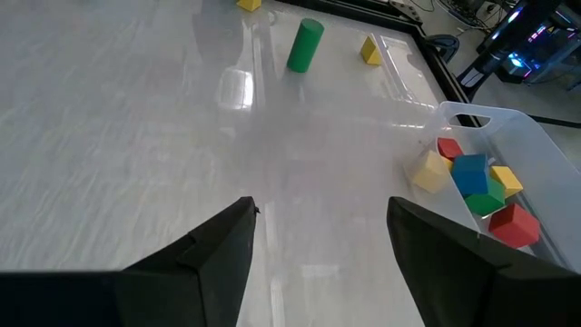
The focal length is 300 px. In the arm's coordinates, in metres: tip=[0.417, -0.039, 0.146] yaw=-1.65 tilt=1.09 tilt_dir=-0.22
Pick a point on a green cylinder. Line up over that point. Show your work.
Green cylinder: at (310, 33)
Where the gripper would land: (249, 314)
Error right in the picture ≈ 0.032 m
Error up in the picture ≈ 0.300 m
Picture right, in the arm's axes = (cos(yaw), sin(yaw)) = (cos(-1.65), sin(-1.65)) = (-0.079, -0.997)
Picture up, in the arm's axes = (-sin(yaw), cos(yaw)) = (0.997, -0.079)
Move = error right * picture right + error up * picture up = 0.032 * (-0.079, -0.997) + 0.300 * (0.997, -0.079) = (0.297, -0.056) m
New position = tip + move = (0.417, -0.039) + (0.297, -0.056) = (0.714, -0.095) m
Length of the move = sqrt(0.297^2 + (-0.056)^2) = 0.302 m
Lined up already (within 0.02 m)? 0.302 >= 0.02, so no
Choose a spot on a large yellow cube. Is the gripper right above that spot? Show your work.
Large yellow cube: at (430, 177)
Where the gripper would land: (249, 314)
Error right in the picture ≈ 0.178 m
Error up in the picture ≈ 0.138 m
Picture right, in the arm's axes = (cos(yaw), sin(yaw)) = (cos(-1.65), sin(-1.65)) = (-0.079, -0.997)
Picture up, in the arm's axes = (-sin(yaw), cos(yaw)) = (0.997, -0.079)
Move = error right * picture right + error up * picture up = 0.178 * (-0.079, -0.997) + 0.138 * (0.997, -0.079) = (0.124, -0.188) m
New position = tip + move = (0.417, -0.039) + (0.124, -0.188) = (0.541, -0.227) m
Length of the move = sqrt(0.124^2 + (-0.188)^2) = 0.225 m
Lined up (within 0.02 m)? 0.225 >= 0.02, so no
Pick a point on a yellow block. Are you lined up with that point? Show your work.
Yellow block: at (501, 173)
Where the gripper would land: (249, 314)
Error right in the picture ≈ 0.271 m
Error up in the picture ≈ 0.158 m
Picture right, in the arm's axes = (cos(yaw), sin(yaw)) = (cos(-1.65), sin(-1.65)) = (-0.079, -0.997)
Picture up, in the arm's axes = (-sin(yaw), cos(yaw)) = (0.997, -0.079)
Move = error right * picture right + error up * picture up = 0.271 * (-0.079, -0.997) + 0.158 * (0.997, -0.079) = (0.136, -0.283) m
New position = tip + move = (0.417, -0.039) + (0.136, -0.283) = (0.553, -0.322) m
Length of the move = sqrt(0.136^2 + (-0.283)^2) = 0.314 m
Lined up (within 0.02 m)? 0.314 >= 0.02, so no
